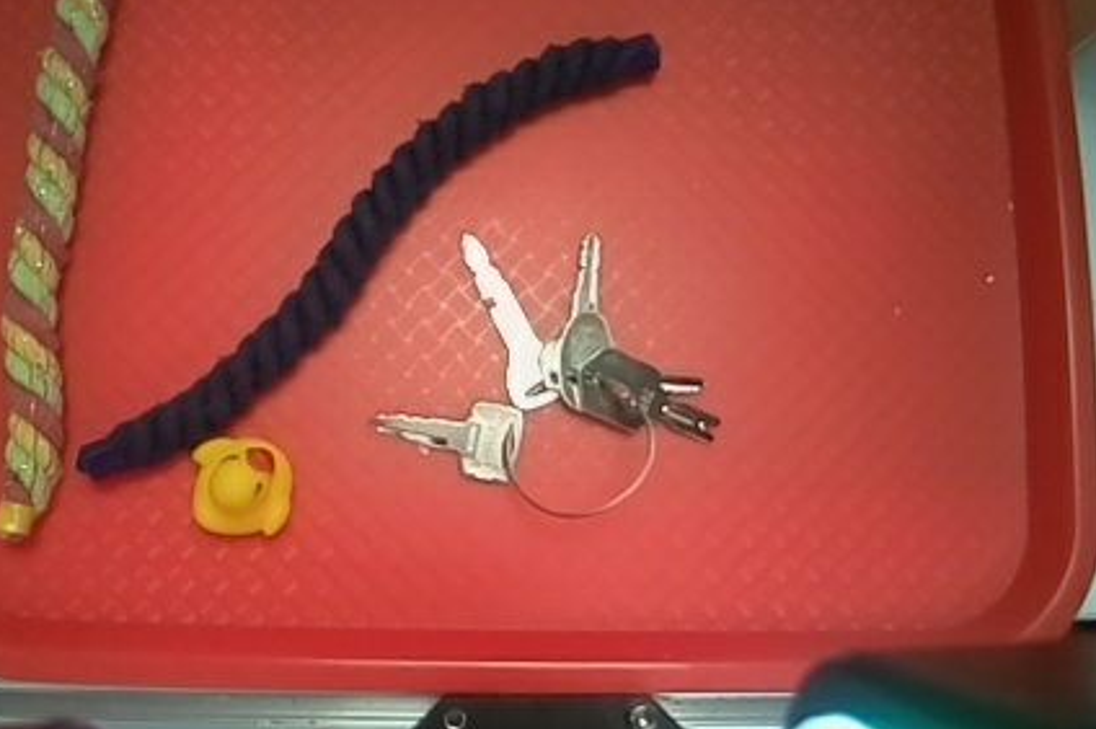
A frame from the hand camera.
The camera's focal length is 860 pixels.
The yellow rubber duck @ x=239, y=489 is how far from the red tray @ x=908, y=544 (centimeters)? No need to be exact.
Approximately 22 centimeters
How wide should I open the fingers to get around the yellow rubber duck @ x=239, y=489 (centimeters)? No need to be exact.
Approximately 3 centimeters
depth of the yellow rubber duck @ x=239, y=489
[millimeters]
Approximately 266 millimeters
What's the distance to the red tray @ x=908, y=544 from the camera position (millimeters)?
Approximately 283 millimeters
